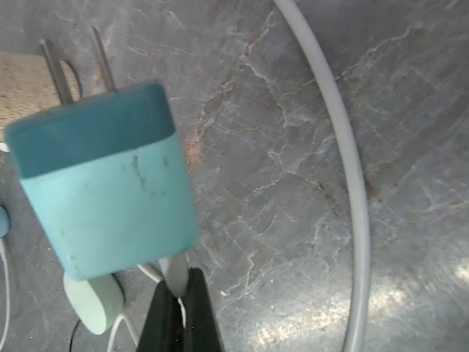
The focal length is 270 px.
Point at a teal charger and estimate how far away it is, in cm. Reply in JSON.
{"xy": [98, 158], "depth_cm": 6.0}
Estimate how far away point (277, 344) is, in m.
0.159
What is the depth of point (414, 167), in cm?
13.0
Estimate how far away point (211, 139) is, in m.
0.189
